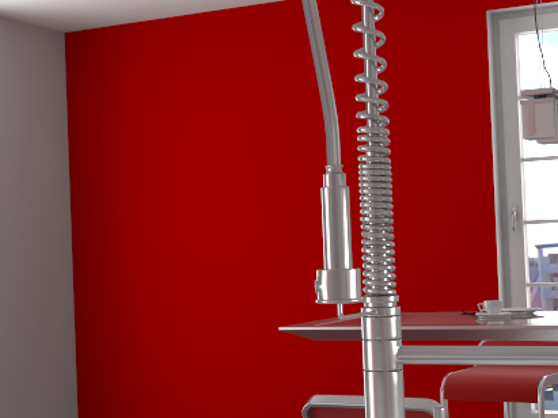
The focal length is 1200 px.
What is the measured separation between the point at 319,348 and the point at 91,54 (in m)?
2.19

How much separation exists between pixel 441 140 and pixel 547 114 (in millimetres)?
2280

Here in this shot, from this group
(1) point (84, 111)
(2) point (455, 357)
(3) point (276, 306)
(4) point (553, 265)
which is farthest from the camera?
(1) point (84, 111)

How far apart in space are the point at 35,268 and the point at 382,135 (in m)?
5.61

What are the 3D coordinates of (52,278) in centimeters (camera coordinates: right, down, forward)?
(-130, 40, 683)

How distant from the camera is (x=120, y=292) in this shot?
22.6 ft

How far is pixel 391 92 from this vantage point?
6.25 meters

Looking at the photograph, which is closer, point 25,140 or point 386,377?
point 386,377

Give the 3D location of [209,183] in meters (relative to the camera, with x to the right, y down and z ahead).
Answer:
(-0.39, -0.14, 6.67)

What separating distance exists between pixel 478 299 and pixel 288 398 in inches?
45.8

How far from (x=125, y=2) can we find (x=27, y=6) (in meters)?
0.52

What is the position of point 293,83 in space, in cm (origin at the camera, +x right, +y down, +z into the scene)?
(8, -67, 648)

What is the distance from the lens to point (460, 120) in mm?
6106

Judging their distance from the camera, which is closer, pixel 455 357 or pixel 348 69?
pixel 455 357

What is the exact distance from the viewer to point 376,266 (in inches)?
49.8

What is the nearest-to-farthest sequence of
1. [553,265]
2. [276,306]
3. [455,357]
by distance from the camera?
[455,357] < [553,265] < [276,306]

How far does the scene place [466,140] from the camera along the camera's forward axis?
240 inches

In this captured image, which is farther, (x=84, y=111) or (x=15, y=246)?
(x=84, y=111)

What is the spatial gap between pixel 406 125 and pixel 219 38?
3.91 ft

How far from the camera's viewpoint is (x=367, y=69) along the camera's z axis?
1285mm

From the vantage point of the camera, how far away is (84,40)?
7023mm

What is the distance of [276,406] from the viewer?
6483mm

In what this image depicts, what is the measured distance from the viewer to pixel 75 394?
6.99 metres
